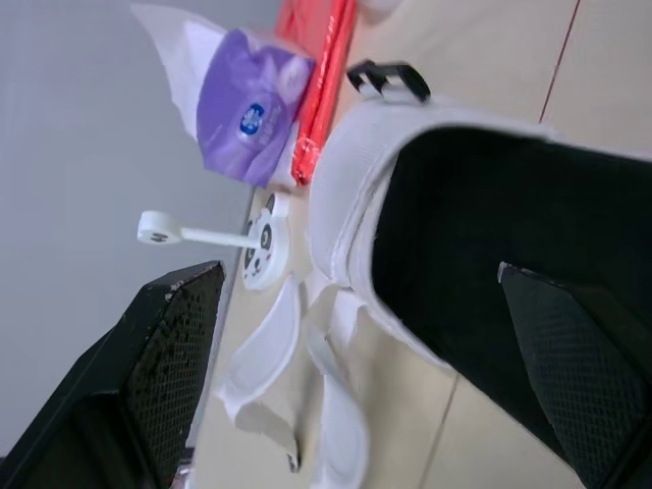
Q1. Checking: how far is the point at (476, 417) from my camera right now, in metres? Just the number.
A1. 0.15

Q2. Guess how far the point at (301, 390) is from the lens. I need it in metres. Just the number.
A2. 0.28

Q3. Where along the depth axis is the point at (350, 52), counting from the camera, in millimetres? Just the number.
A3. 318

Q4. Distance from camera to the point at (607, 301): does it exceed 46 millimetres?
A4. Yes.

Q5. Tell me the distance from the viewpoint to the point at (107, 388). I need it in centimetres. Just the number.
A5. 5

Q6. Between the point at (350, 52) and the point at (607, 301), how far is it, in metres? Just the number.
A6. 0.30

